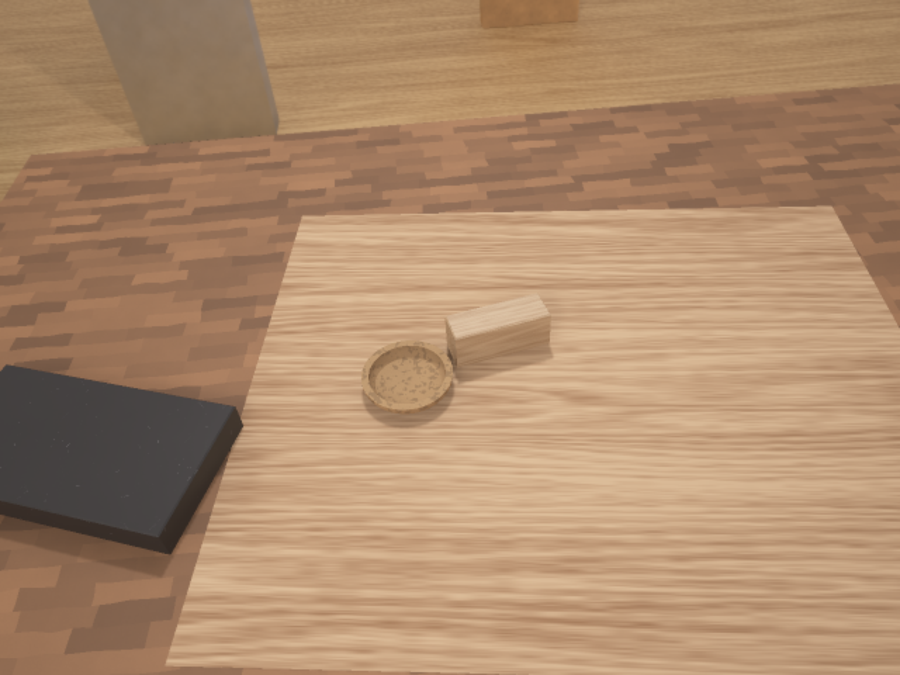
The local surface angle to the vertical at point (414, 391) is 90 deg.
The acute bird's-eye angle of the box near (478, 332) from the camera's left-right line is 17 deg.
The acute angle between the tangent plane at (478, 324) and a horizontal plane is 1 deg.
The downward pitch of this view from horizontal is 46 deg.
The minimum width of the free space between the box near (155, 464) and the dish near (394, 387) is 7 cm.
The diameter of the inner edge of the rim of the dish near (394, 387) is 5 cm.
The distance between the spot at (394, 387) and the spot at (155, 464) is 14 cm.
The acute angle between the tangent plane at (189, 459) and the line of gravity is 90 deg.
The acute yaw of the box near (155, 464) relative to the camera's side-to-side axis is 15 deg.
